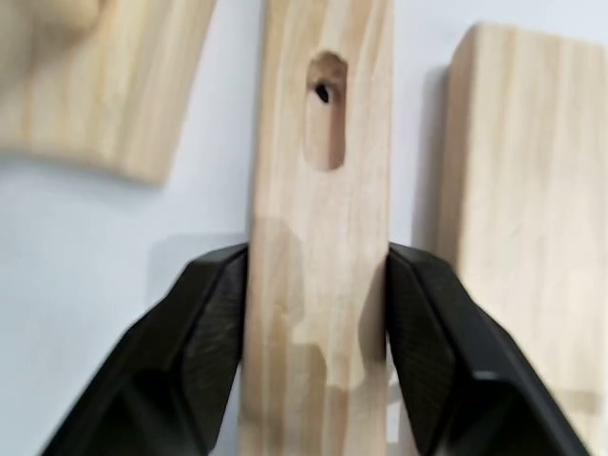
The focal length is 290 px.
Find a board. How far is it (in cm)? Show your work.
Position in the image: (313, 384)
Edge pixels: (253, 226), (388, 228)
Apparent span = √((388 − 253)² + (228 − 226)²) = 135 px
Actual span ≈ 3.9 cm
Distance from the camera = focal length × actual span / apparent span = 290 × 3.9 / 135 = 8.4 cm
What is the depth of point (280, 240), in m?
0.081
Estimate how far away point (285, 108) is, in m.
0.086
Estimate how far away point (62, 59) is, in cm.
7.8
